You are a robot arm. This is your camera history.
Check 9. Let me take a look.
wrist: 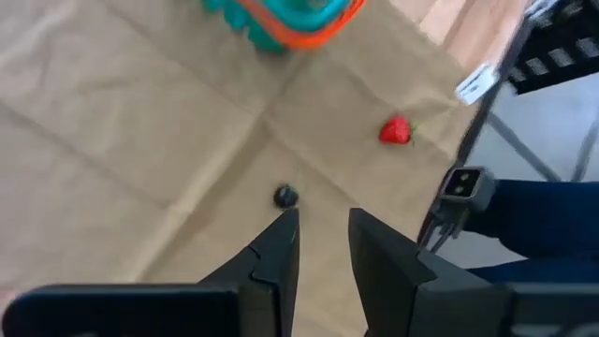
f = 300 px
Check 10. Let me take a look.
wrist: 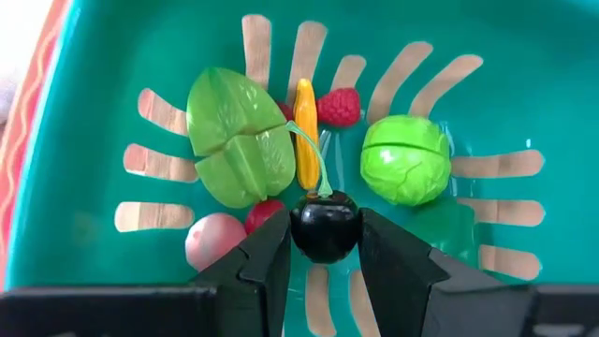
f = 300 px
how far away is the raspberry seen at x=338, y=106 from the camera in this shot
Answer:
17.5 centimetres
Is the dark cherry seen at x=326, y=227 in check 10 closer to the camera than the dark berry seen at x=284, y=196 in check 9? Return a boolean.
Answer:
true
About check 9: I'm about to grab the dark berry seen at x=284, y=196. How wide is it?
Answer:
2.6 centimetres
